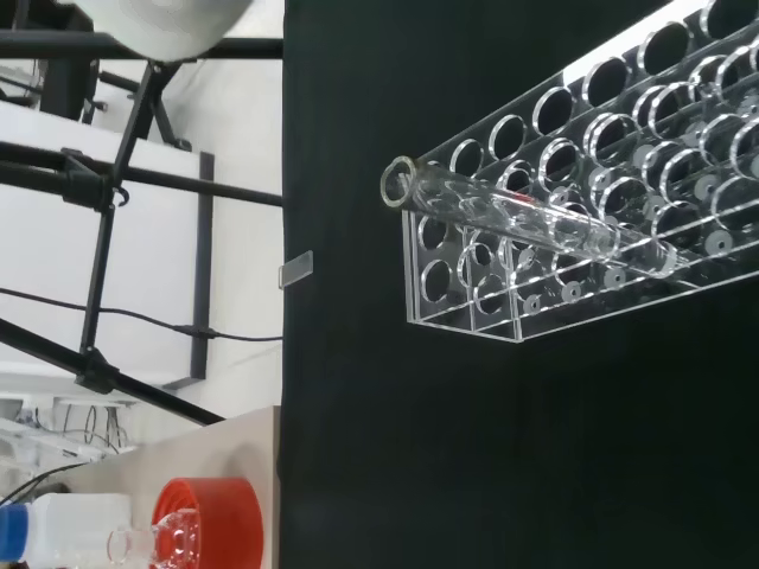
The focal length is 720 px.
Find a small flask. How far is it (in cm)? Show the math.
Pixel: (196, 528)
Edge pixels: (108, 539), (198, 539)
Apparent size = 198 − 108 = 90 px
True size ≈ 6.0 cm
Depth = focal length × true size ÷ apparent size = 720 × 6.0 ÷ 90 = 48.0 cm
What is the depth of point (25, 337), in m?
0.667
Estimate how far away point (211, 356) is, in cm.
234.8
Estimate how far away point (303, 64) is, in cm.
60.2
